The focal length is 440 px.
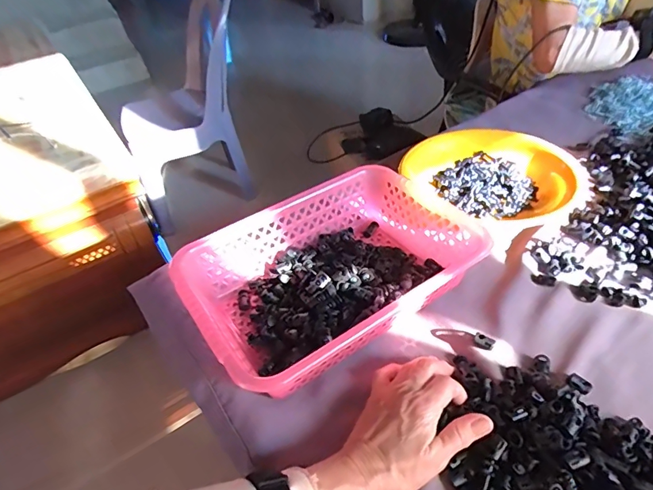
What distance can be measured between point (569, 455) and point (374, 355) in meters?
0.18

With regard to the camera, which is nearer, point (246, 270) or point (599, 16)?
point (246, 270)

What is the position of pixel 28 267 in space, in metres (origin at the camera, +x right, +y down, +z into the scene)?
(-0.571, 0.044, 0.840)

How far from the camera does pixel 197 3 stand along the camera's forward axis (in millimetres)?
1403

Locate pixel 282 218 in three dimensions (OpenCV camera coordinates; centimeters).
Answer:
(-5.4, -3.3, 53.7)

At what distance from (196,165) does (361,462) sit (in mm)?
1426

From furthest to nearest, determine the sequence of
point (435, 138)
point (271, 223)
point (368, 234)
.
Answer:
point (435, 138) → point (368, 234) → point (271, 223)

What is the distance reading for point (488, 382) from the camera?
0.41 m

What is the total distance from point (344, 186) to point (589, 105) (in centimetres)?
55.3

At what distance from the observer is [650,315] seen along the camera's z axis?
464 millimetres

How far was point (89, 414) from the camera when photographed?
1143 millimetres

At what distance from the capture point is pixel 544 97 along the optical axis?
856 mm

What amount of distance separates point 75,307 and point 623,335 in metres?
1.00

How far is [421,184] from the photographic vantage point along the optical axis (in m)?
0.65

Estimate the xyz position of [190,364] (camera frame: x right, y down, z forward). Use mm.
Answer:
(-141, 124, 454)

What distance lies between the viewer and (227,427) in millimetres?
412

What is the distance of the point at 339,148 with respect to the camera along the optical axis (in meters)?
1.29

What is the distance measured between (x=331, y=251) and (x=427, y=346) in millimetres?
168

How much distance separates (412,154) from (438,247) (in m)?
0.20

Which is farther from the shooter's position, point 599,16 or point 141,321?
point 141,321

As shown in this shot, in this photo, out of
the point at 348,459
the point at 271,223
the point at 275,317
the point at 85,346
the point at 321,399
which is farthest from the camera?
the point at 85,346

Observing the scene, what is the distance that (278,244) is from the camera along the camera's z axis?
0.55 metres

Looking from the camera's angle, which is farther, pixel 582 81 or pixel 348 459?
pixel 582 81
